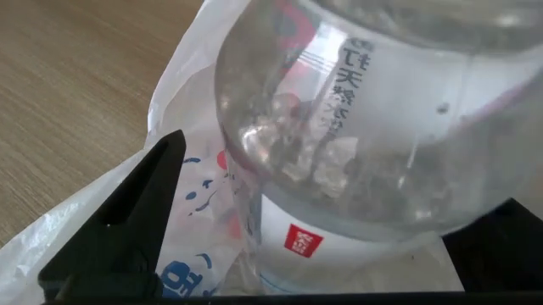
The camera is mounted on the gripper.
(1) As seen in the photo, which lies farther from the camera: the point at <22, 248> or the point at <57, 119>?
Solution: The point at <57, 119>.
(2) How far is the point at <68, 59> from me, looking through this camera, in cm? Round it. Spell it out.
Solution: Twenty-six centimetres.
(3) I'd like to know the distance between the point at <22, 248> and the point at <13, 160>. In cm, please. Round it. Spell it out.
Solution: Fourteen centimetres.
